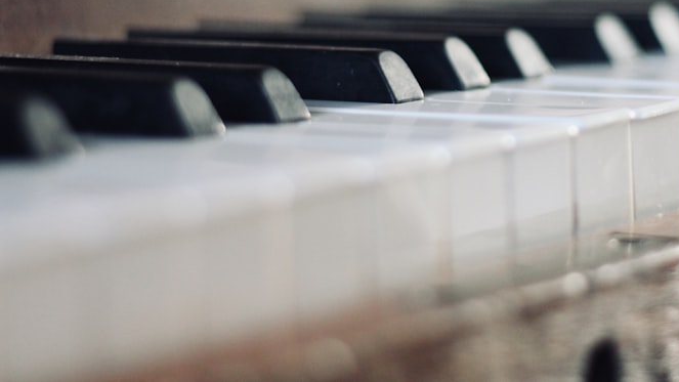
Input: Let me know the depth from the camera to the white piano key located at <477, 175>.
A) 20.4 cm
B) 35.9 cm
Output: B
